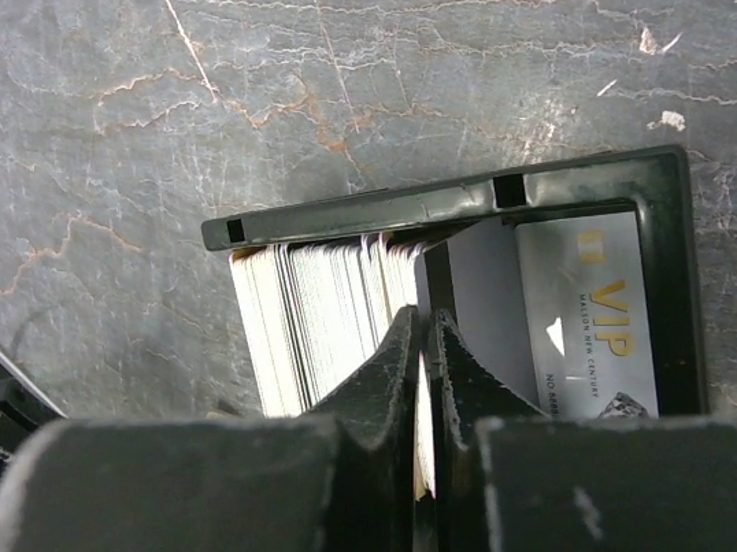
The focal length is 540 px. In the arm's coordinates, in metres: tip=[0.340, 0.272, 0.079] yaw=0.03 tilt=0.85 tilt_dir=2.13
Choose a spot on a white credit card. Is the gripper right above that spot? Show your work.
White credit card: pixel (580, 262)
Going straight down, the gripper lands at: (467, 296)
Offset right in the picture: about 0.027 m
Offset up in the picture: about 0.008 m
Picture right, in the arm's axes = (cos(yaw), sin(yaw)) = (cos(0.03), sin(0.03)) = (1.000, 0.030)
Picture up, in the arm's axes = (-sin(yaw), cos(yaw)) = (-0.030, 1.000)
Move = offset right * picture right + offset up * picture up = 0.027 * (1.000, 0.030) + 0.008 * (-0.030, 1.000) = (0.027, 0.009) m
Target = tip + move = (0.340, 0.272) + (0.027, 0.009) = (0.367, 0.281) m
Length of the move = sqrt(0.027^2 + 0.009^2) = 0.028 m
Lined up (within 0.02 m)? 0.028 >= 0.02, so no
